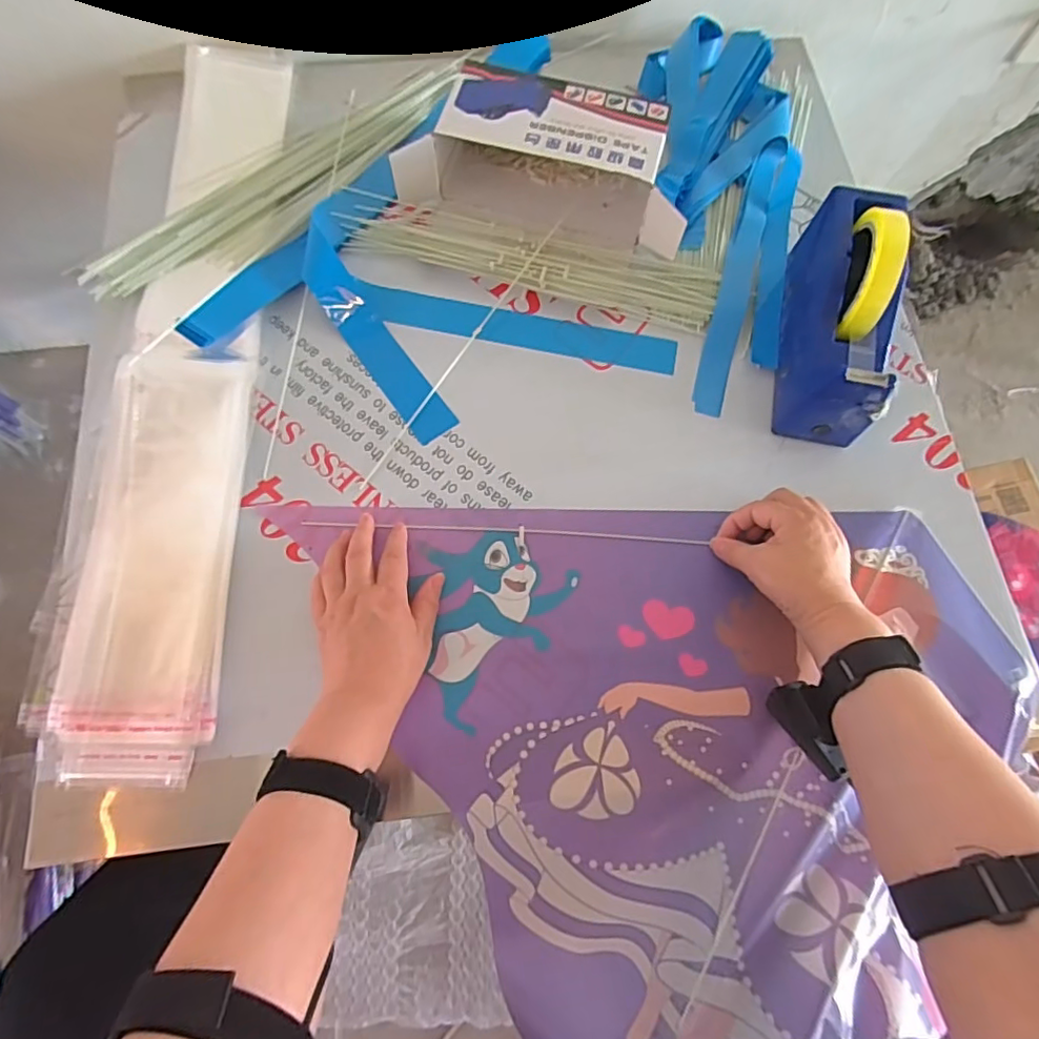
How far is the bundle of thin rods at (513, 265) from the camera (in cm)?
58.9
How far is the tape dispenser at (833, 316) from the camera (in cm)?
50.9
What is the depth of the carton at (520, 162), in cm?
58.5
